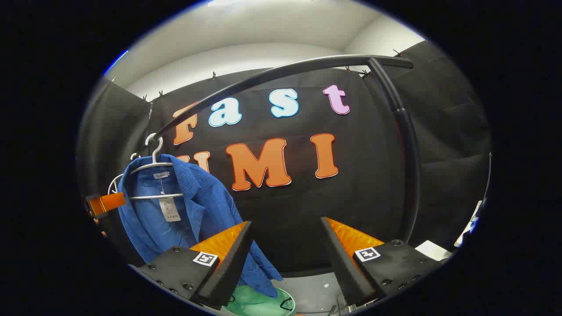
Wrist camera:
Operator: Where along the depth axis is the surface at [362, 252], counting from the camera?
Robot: Roughly 2.4 inches from the viewpoint.
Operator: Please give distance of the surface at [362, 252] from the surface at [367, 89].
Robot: Looks like 55.9 inches.
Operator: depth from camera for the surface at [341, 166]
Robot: 33.3 inches.
